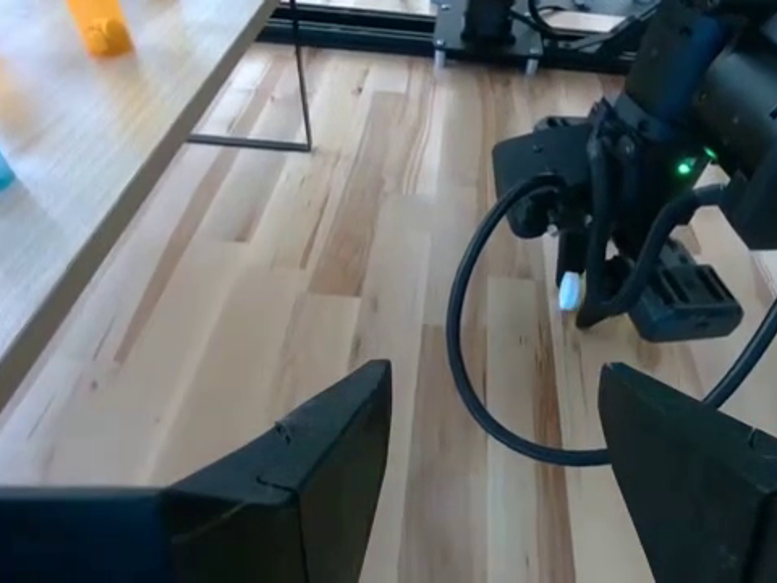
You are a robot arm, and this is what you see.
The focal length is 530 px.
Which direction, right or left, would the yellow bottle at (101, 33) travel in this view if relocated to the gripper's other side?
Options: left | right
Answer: right
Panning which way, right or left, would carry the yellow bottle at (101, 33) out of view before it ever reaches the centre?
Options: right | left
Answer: right
